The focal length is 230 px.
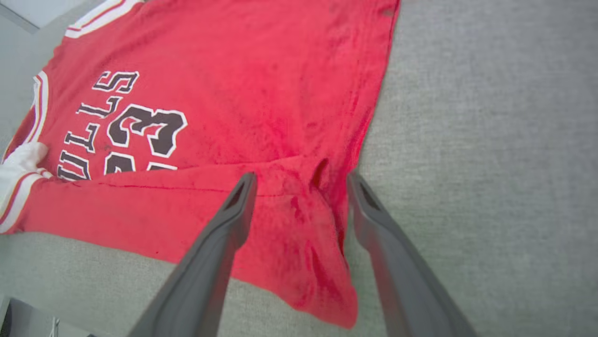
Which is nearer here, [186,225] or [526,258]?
[526,258]

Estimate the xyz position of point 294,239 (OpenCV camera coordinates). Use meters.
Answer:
(-0.002, 0.044, 0.135)

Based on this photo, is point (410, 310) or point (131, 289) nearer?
point (410, 310)

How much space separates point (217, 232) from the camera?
74 mm

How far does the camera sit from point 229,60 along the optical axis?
18.6 centimetres

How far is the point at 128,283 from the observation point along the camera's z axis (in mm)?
169

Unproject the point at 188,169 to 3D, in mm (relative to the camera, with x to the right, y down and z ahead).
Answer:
(-80, 3, 166)

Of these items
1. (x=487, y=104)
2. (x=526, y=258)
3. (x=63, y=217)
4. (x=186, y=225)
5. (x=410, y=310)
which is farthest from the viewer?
(x=63, y=217)

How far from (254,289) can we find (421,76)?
0.543 ft

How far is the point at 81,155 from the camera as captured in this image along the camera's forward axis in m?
0.21

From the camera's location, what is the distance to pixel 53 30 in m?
0.41

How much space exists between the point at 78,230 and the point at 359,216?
24.3 centimetres

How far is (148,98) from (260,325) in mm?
201

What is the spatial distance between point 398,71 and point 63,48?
421mm

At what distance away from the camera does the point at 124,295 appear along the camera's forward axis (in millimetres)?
168

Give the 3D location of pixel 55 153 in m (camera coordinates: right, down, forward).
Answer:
(-0.252, -0.013, 0.226)

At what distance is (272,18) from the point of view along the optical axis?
188mm

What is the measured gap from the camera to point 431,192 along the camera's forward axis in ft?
0.40

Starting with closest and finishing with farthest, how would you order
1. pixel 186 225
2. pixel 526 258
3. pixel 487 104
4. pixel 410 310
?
pixel 410 310 → pixel 526 258 → pixel 487 104 → pixel 186 225

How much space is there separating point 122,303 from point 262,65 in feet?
0.69

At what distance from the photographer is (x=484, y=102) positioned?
0.12 meters

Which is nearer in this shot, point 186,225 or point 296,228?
point 296,228

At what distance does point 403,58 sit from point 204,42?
0.17 meters
